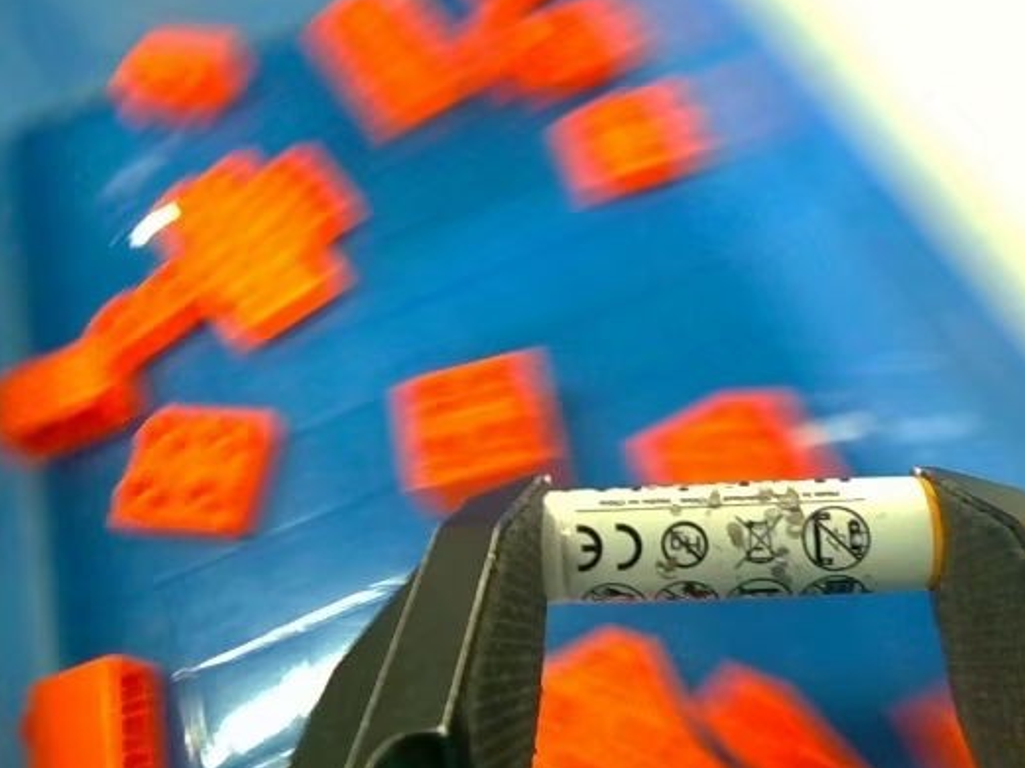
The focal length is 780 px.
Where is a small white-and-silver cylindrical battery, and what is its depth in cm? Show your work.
Position in the image: (807, 536)
Endpoints: (739, 484), (743, 595)
Span in pixels = √((743 - 739)² + (595 - 484)²) = 111 px
Actual span ≈ 1.3 cm
Distance = focal length · actual span / span in pixels = 780 · 1.3 / 111 = 9.1 cm
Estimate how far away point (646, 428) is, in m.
0.195
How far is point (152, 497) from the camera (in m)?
0.196
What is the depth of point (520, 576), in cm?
8.2
